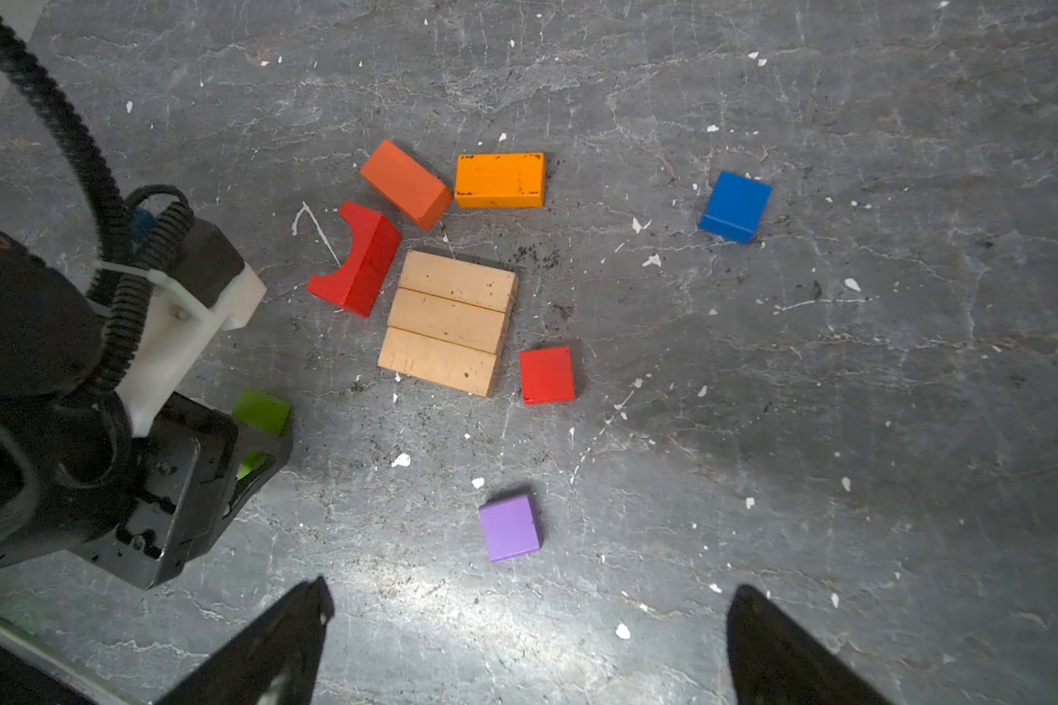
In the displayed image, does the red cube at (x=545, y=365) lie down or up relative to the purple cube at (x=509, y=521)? up
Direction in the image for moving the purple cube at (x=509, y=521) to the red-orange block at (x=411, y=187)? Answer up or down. up
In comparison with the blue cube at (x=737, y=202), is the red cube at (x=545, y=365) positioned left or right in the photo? left
